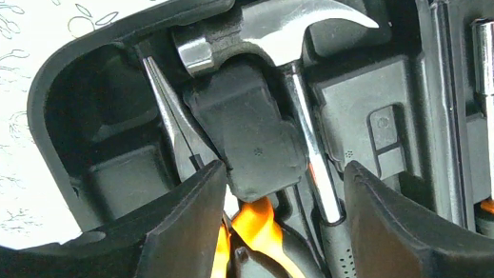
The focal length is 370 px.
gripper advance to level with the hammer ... 2.8 cm
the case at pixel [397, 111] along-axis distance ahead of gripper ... 2.3 cm
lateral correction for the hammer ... left 0.5 cm
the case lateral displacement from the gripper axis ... right 4.9 cm
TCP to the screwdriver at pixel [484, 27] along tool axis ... 4.9 cm
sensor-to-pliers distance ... 15.8 cm
